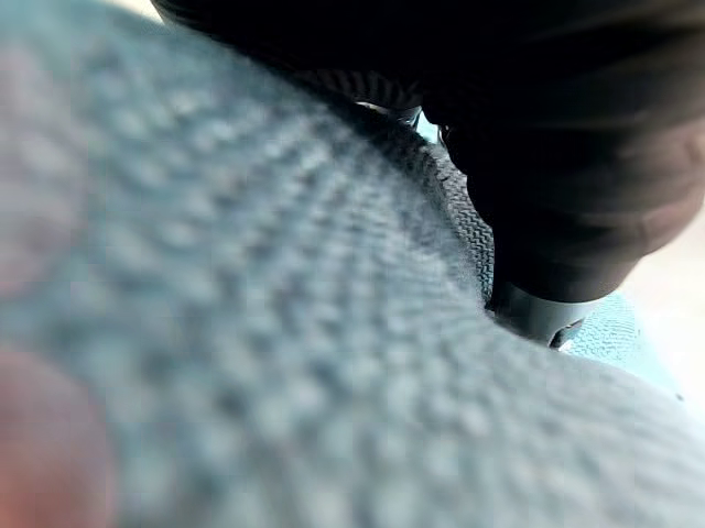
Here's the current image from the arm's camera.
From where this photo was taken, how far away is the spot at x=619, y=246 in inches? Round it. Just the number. 3
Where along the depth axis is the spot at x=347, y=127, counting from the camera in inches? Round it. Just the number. 3
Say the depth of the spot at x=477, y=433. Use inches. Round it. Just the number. 3
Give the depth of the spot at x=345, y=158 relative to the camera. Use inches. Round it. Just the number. 3
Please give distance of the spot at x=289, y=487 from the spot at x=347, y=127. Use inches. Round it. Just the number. 3
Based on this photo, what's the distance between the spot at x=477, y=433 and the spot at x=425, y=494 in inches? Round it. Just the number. 1
